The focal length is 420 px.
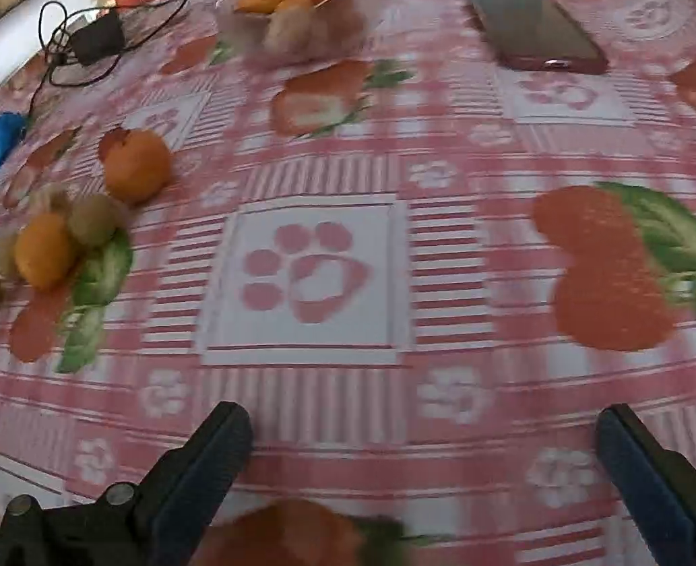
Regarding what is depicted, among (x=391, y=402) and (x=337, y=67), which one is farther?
(x=337, y=67)

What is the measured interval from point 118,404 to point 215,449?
0.218 feet

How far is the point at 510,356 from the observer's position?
119 mm

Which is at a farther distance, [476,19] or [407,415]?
[476,19]

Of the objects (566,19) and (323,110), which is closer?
(323,110)

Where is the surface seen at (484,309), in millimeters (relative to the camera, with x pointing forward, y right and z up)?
(129, 44, -9)

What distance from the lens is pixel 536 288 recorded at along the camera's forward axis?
13.0 cm

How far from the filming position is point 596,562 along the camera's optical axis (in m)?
0.079

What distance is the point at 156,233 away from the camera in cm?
17.9

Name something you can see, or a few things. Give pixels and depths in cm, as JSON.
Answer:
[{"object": "red strawberry-print tablecloth", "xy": [484, 244], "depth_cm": 14.3}, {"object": "dark phone", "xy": [535, 27], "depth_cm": 22.9}]

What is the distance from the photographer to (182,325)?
0.146 meters

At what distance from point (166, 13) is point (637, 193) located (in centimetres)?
58.2

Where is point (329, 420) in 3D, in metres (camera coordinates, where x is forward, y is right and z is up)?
(0.118, -0.006, -0.040)

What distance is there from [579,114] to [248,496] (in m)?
0.225

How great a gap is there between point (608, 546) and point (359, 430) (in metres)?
0.080

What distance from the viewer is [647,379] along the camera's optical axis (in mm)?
104

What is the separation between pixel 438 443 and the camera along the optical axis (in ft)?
0.357

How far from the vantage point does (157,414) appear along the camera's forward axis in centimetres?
12.8
